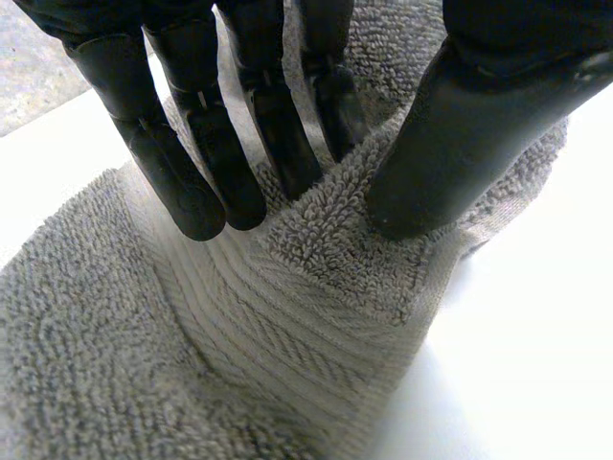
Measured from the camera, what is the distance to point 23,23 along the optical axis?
52.4 cm

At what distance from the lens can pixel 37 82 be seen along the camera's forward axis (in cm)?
55.2

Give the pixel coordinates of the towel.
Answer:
[316, 287]

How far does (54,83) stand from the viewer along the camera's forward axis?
22.24 inches
